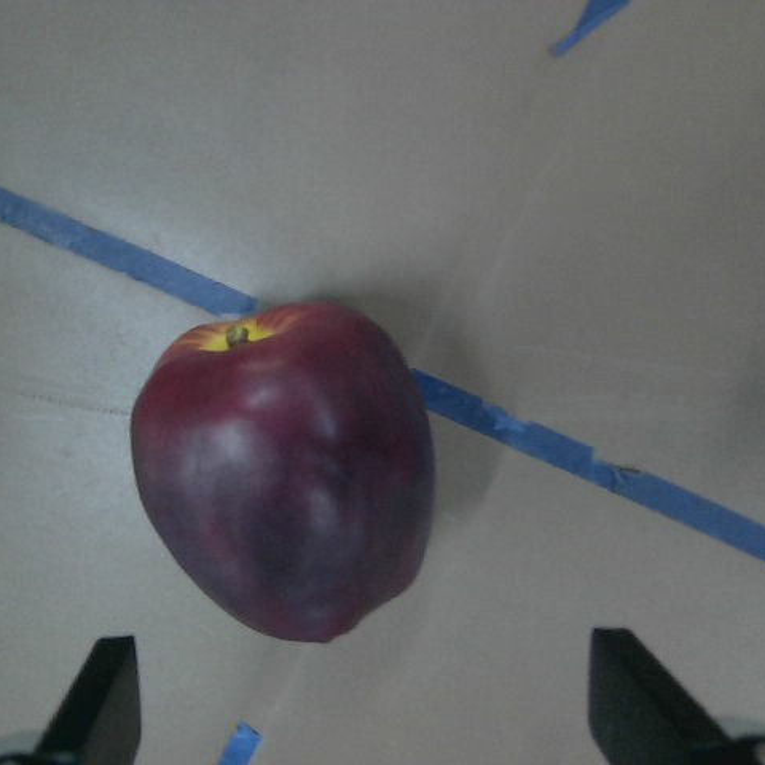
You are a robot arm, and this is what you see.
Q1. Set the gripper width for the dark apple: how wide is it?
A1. 70 mm.

